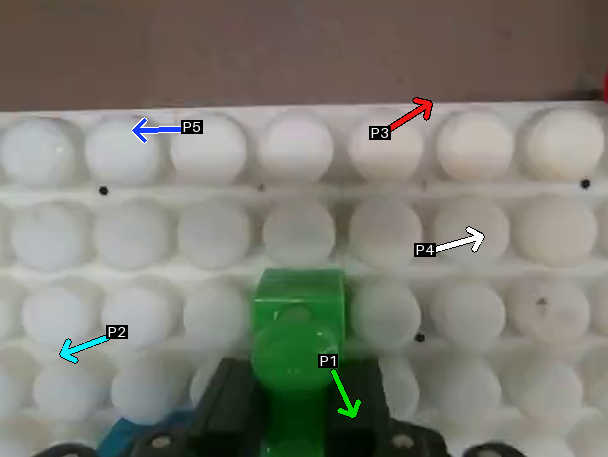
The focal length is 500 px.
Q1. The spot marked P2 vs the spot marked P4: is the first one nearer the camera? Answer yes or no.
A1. No.

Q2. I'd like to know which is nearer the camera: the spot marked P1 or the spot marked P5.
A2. The spot marked P1.

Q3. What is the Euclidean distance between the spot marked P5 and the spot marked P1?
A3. Approximately 124 millimeters.

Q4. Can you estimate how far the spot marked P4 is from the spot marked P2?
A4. Approximately 170 millimeters.

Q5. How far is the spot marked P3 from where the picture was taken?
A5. Approximately 203 millimeters.

